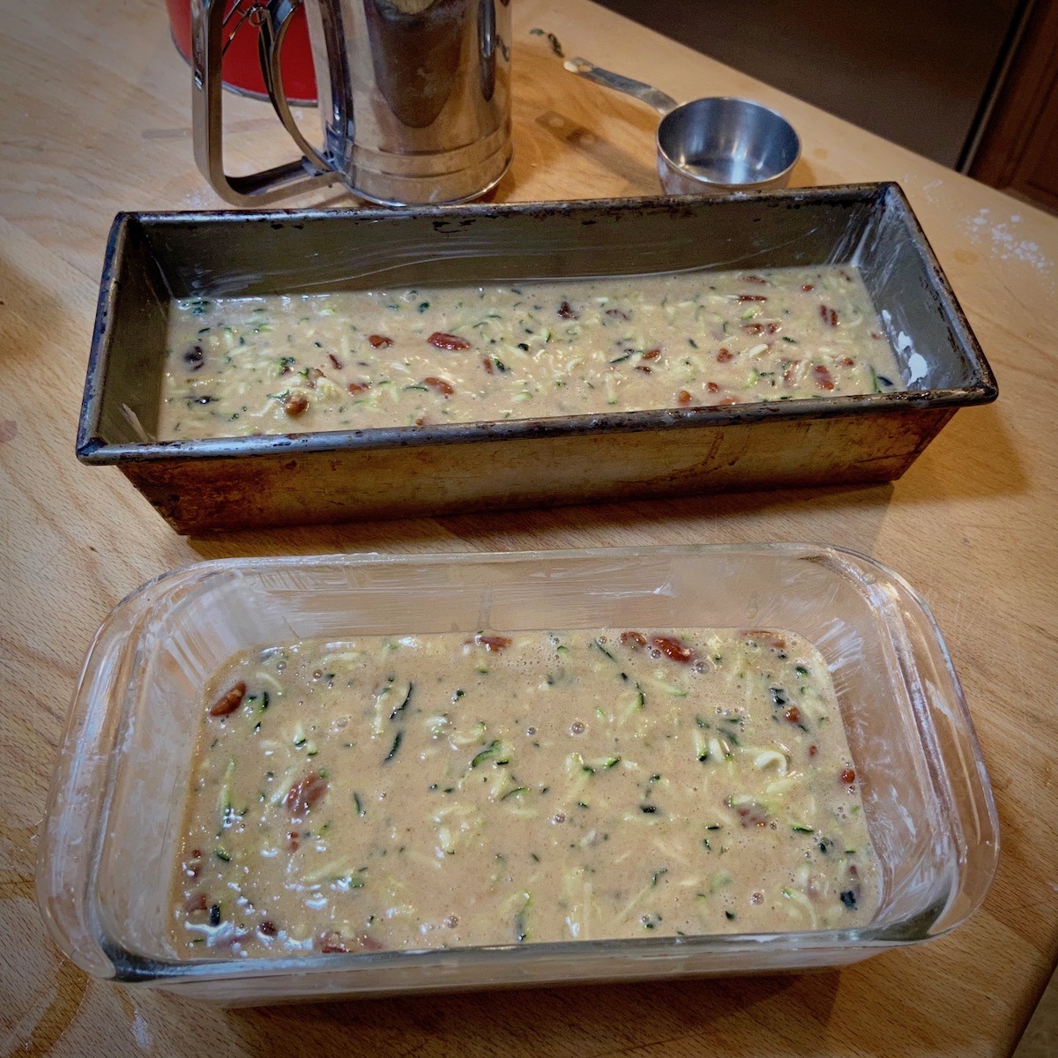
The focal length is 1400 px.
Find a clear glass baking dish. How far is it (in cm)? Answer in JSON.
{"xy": [511, 596], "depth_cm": 42.8}
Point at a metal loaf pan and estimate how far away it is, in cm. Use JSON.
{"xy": [522, 443], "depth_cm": 43.7}
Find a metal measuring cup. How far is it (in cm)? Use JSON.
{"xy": [711, 138], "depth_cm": 58.6}
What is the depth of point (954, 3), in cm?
70.3
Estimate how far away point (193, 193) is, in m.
0.578
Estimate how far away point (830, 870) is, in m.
0.398
